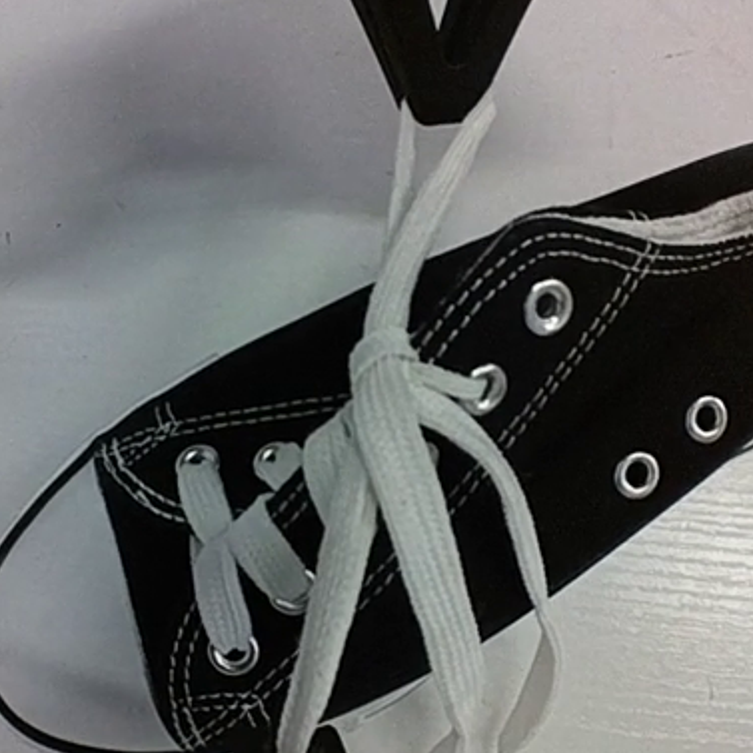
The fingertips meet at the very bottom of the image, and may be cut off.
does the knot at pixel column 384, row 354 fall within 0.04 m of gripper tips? no
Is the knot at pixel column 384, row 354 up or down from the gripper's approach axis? up
